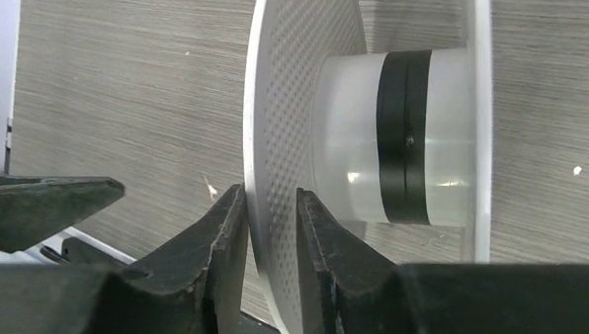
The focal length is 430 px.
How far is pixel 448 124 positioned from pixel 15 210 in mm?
187

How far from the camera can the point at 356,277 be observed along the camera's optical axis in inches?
2.97

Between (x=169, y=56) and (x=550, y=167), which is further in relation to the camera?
(x=169, y=56)

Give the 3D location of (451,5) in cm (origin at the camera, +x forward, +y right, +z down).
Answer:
(28.3, 10.4, -10.8)

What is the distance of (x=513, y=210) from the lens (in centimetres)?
28.0

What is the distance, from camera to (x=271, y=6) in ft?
0.46

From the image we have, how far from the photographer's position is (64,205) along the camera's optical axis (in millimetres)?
195

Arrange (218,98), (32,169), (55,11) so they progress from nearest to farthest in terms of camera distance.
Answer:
1. (218,98)
2. (55,11)
3. (32,169)

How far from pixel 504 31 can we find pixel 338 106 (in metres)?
0.17

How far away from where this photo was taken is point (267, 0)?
0.453 ft

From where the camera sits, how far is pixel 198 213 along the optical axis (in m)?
0.40

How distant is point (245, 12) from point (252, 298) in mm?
248

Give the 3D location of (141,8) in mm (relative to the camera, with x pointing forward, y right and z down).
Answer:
(404, -149, -154)

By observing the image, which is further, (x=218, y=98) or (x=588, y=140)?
(x=218, y=98)

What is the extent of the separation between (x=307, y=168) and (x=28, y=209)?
130 mm

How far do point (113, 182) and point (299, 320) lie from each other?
0.354 feet

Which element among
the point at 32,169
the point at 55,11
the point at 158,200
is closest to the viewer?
the point at 158,200

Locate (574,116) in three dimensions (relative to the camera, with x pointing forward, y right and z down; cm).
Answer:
(26.0, 16.8, -3.1)

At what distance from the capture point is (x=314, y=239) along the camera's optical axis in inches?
3.92

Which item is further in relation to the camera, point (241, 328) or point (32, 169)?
point (32, 169)

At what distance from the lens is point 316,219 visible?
0.371 feet

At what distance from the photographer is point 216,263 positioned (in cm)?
8.7
